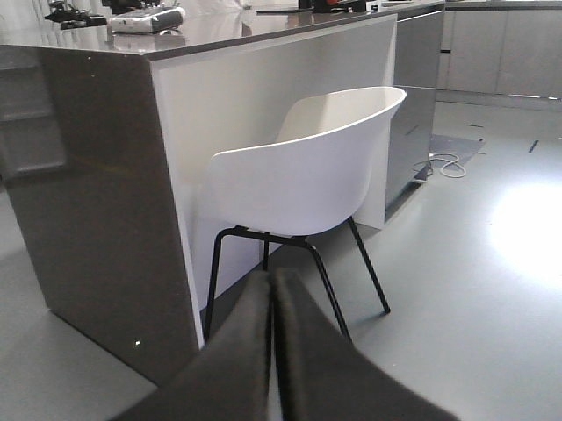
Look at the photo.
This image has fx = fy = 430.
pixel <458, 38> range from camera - 3.6 m
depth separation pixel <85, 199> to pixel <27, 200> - 0.2 m
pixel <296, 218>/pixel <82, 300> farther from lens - pixel <82, 300>
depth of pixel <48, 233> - 1.3 m
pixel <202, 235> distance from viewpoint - 1.2 m
